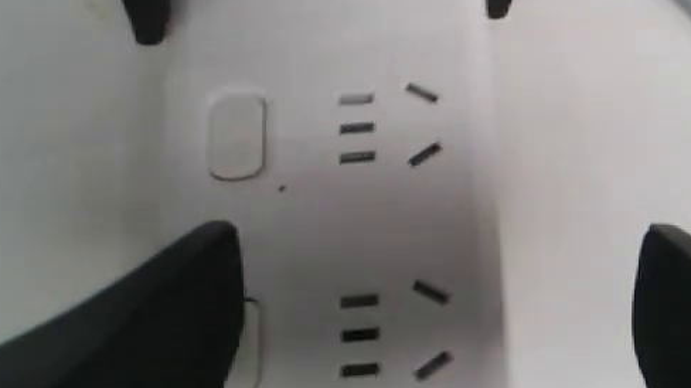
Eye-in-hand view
Determine whether the power strip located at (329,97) is positioned to the right of the gripper in the frame.
[a] Yes
[b] No
-> [b]
Report the distance the power strip lies ahead of the fingertips along the gripper's heading.
[a] 4.1 cm
[b] 2.2 cm
-> [a]
Where is the power strip vertically relative to where my hand is pointing, in the wrist camera image?
[a] 2.5 cm down
[b] 2.5 cm up
-> [b]
